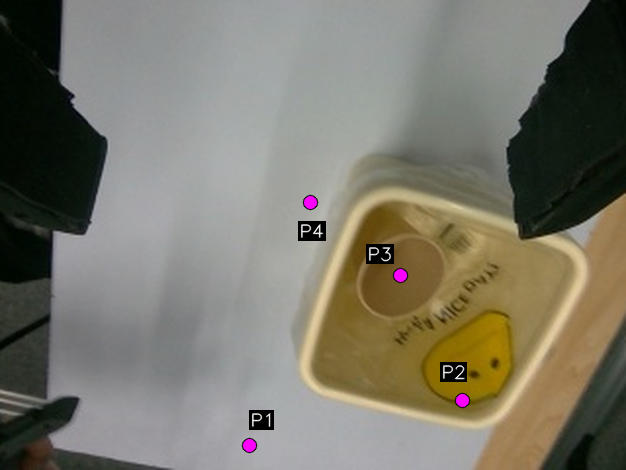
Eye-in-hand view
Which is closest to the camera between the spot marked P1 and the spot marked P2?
the spot marked P2
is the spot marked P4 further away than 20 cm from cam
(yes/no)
yes
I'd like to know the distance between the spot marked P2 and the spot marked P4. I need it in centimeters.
21.3 cm
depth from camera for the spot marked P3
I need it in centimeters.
35.3 cm
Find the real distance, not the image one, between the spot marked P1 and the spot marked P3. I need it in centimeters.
30.7 cm
